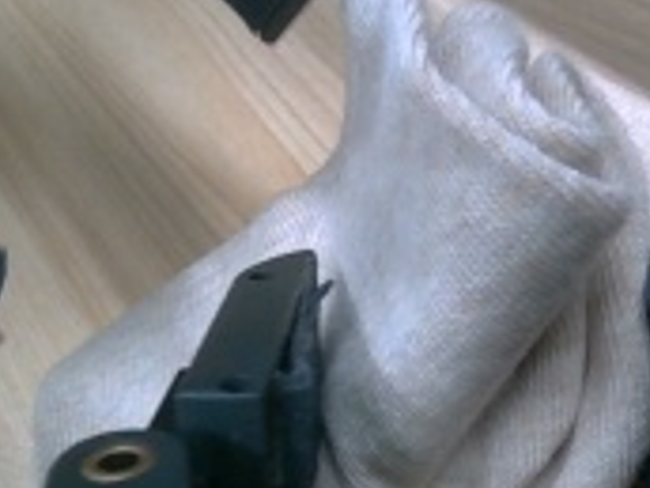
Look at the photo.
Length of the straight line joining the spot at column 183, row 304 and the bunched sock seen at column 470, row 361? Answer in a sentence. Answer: I get 4.5 cm.
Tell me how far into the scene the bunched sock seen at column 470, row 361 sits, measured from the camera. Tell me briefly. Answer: Depth: 6.9 cm.
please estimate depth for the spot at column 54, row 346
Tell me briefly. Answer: Estimated at 15.1 cm.
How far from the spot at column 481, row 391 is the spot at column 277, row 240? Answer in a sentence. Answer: My estimate is 3.9 cm.
